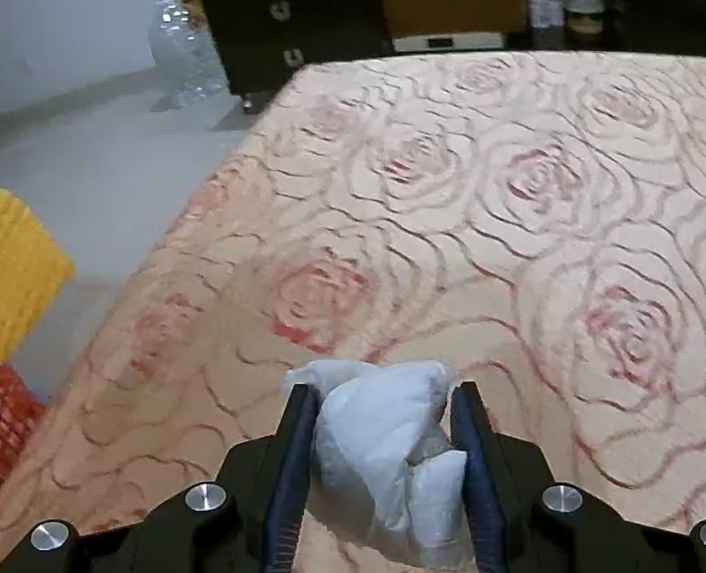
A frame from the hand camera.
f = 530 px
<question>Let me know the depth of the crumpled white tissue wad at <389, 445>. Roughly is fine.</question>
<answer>Roughly 10 centimetres</answer>
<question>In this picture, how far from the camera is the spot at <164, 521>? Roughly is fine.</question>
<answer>Roughly 7 centimetres</answer>
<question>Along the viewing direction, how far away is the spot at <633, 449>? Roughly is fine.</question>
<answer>Roughly 19 centimetres</answer>
